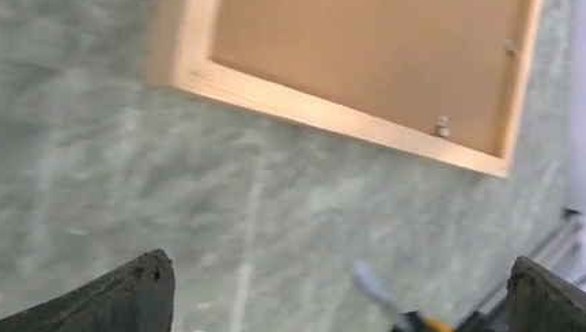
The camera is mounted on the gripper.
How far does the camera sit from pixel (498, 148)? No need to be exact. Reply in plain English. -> It's roughly 466 millimeters from the lens.
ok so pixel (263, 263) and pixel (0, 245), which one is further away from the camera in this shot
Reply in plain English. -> Pixel (263, 263) is further.
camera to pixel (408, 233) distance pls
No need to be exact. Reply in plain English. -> Its depth is about 411 millimeters.
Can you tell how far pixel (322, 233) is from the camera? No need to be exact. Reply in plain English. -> Roughly 342 millimeters.
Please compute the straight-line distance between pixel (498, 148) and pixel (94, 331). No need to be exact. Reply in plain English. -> That's roughly 414 millimeters.
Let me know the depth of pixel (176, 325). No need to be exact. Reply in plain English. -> Somewhere near 275 millimeters.
